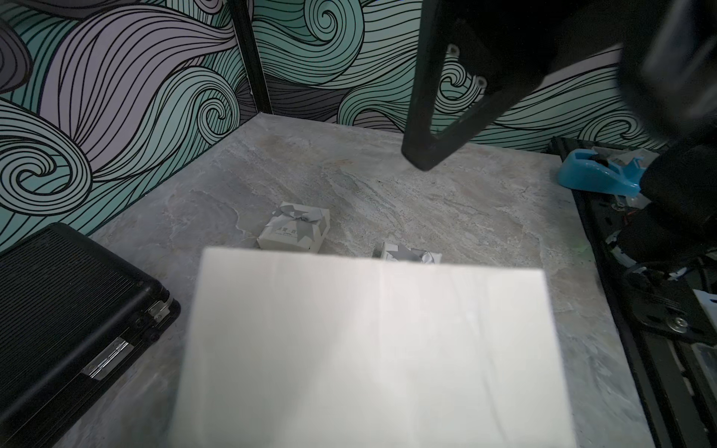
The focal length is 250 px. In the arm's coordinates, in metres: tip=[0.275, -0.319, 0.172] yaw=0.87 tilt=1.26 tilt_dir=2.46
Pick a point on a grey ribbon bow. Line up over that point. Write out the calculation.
Grey ribbon bow: at (307, 218)
Where the gripper would land: (354, 370)
Error right in the picture ≈ -0.072 m
Error up in the picture ≈ 0.218 m
Picture right, in the arm's axes = (cos(yaw), sin(yaw)) = (cos(0.87), sin(0.87)) = (0.645, 0.764)
Picture up, in the arm's axes = (-sin(yaw), cos(yaw)) = (-0.764, 0.645)
Move = error right * picture right + error up * picture up = -0.072 * (0.645, 0.764) + 0.218 * (-0.764, 0.645) = (-0.213, 0.086) m
New position = tip + move = (0.275, -0.319) + (-0.213, 0.086) = (0.062, -0.233) m
Distance to move = sqrt((-0.213)^2 + 0.086^2) = 0.230 m
Lined up before the move (within 0.02 m)? 0.230 >= 0.02, so no
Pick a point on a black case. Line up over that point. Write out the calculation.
Black case: at (86, 311)
Where the gripper would land: (354, 370)
Error right in the picture ≈ -0.259 m
Error up in the picture ≈ 0.084 m
Picture right, in the arm's axes = (cos(yaw), sin(yaw)) = (cos(0.87), sin(0.87)) = (0.645, 0.764)
Picture up, in the arm's axes = (-sin(yaw), cos(yaw)) = (-0.764, 0.645)
Move = error right * picture right + error up * picture up = -0.259 * (0.645, 0.764) + 0.084 * (-0.764, 0.645) = (-0.231, -0.144) m
New position = tip + move = (0.275, -0.319) + (-0.231, -0.144) = (0.044, -0.463) m
Distance to move = sqrt((-0.231)^2 + (-0.144)^2) = 0.272 m
Lined up before the move (within 0.02 m)? 0.272 >= 0.02, so no
